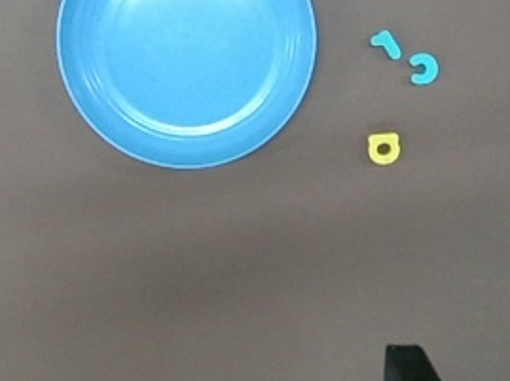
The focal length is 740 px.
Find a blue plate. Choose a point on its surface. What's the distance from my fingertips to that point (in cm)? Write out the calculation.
Where the fingertips would meet: pixel (170, 362), depth ≈ 16.4 cm
Blue plate: pixel (186, 19), depth ≈ 57.2 cm
Ahead = object depth − fingertip depth = 57.2 − 16.4 = 40.8 cm
Right of the fingertips ≈ -1.3 cm
Down from the fingertips ≈ -11.2 cm
Distance = √(ahead² + right² + down²) = √(40.8² + (-1.3)² + (-11.2)²) = 42.3 cm
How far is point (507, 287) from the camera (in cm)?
60.7
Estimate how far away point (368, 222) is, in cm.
60.0
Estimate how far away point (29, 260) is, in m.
0.605
